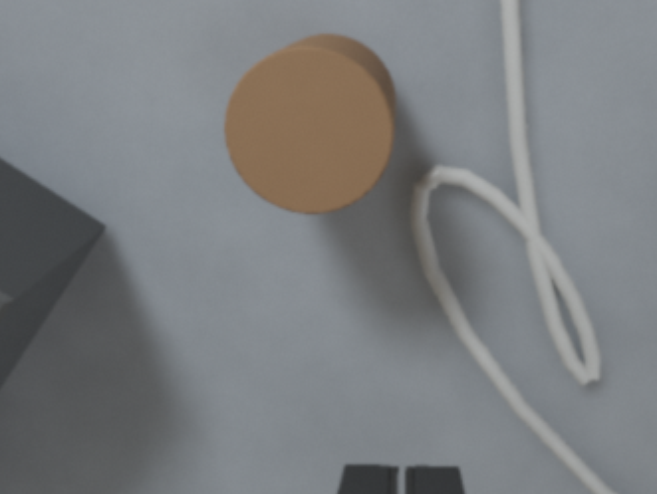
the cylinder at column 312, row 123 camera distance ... 16.5 centimeters
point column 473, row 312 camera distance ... 22.5 centimeters
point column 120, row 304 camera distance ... 23.4 centimeters
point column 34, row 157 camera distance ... 22.2 centimeters
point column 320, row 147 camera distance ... 16.6 centimeters
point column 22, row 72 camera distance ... 21.5 centimeters
